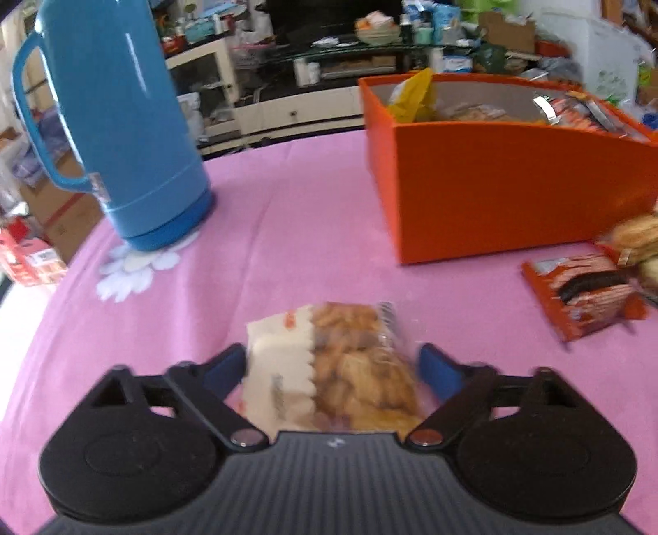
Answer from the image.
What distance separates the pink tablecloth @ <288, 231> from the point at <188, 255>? 3.9 inches
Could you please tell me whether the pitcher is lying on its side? No, the pitcher is standing upright.
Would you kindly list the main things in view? In view are a blue pitcher, an orange box, several snack packets, a pink tablecloth, a black gripper and a cluttered background.
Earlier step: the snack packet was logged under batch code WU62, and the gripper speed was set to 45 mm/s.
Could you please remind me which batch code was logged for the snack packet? The batch code logged for the snack packet was WU62.
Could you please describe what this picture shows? A black gripper with blue fingertips is positioned around a clear packet of brown snacks on a pink cloth, with a blue pitcher, an orange box and other packets nearby and a cluttered room behind.
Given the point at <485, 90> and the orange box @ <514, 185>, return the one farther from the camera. The point at <485, 90>
